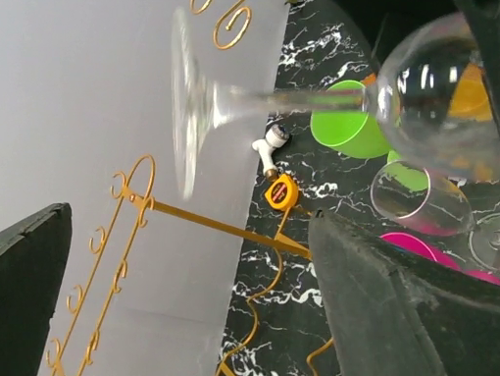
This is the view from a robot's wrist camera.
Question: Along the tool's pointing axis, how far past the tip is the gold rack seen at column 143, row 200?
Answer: 18.5cm

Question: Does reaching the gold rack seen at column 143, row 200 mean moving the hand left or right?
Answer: Left

